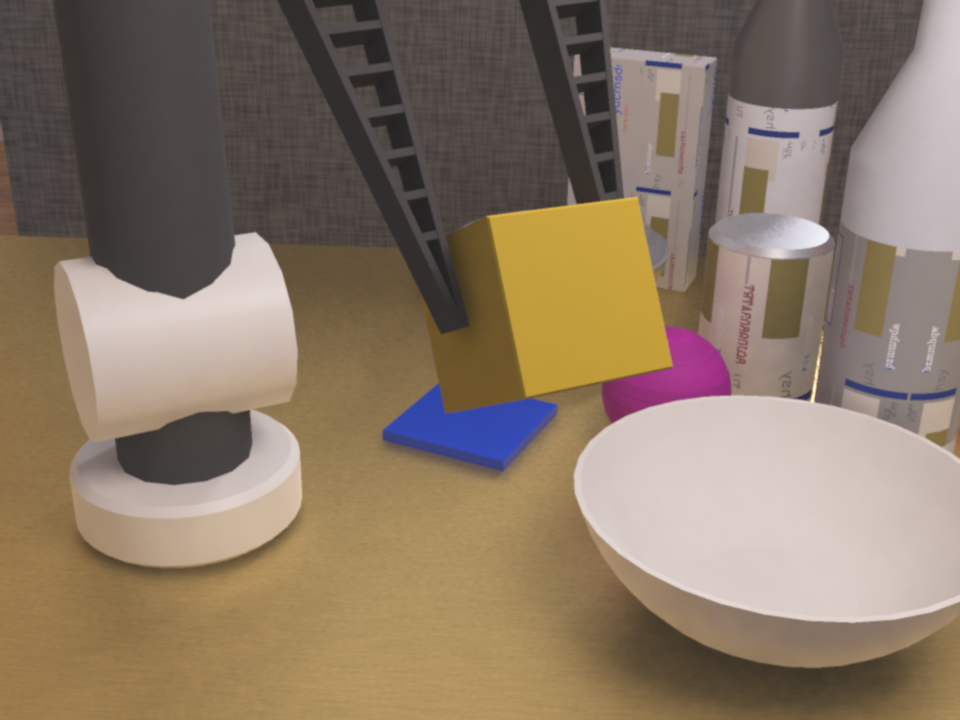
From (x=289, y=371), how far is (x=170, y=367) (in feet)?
0.194

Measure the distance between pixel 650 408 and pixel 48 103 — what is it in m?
0.892

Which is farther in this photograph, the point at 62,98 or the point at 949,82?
the point at 62,98

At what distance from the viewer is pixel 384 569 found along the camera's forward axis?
60.1 cm

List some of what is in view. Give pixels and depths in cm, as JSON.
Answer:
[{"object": "bowl", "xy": [778, 526], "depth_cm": 62.7}, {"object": "can", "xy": [767, 301], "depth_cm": 71.4}]

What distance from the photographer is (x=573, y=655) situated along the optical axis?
1.786 ft

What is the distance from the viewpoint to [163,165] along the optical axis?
1.793ft

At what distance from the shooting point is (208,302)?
0.572 meters

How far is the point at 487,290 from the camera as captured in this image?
0.248 meters

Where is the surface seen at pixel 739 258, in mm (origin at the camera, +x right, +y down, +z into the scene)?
(151, -59, 712)

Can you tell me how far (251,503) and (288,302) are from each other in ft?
0.329

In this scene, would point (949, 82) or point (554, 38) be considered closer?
point (554, 38)

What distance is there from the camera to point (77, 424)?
73.1 centimetres

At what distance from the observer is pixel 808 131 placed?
2.792 ft

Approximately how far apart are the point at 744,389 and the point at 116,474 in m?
0.367

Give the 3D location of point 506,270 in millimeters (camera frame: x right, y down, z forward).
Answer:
(5, -18, 244)

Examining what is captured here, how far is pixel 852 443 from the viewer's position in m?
0.627

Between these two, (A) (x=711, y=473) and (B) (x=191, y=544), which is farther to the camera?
(A) (x=711, y=473)
